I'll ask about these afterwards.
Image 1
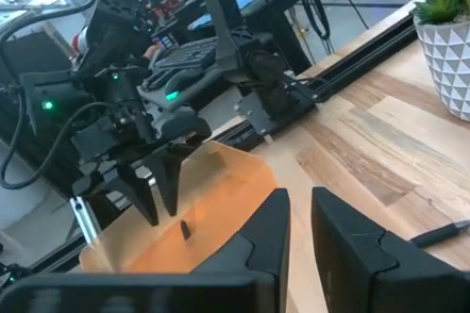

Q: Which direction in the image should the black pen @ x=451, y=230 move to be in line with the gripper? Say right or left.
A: Left.
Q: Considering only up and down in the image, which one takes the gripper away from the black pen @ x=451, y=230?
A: Up.
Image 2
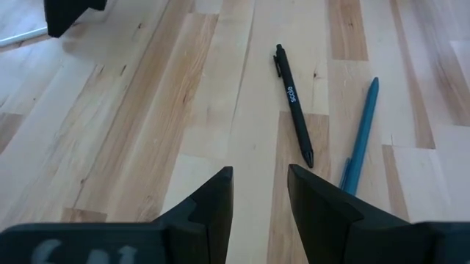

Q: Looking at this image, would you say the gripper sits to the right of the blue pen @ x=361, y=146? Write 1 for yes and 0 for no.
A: 0
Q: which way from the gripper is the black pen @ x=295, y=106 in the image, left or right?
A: Right.
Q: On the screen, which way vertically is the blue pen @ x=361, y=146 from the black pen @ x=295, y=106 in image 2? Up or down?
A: Down.
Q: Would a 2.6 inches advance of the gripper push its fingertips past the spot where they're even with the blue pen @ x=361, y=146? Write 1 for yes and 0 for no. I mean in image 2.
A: 0
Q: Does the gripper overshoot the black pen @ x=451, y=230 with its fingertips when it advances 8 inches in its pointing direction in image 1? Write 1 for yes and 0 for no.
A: 1
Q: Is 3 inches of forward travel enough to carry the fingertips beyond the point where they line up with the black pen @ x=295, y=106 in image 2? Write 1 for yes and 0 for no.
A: 0
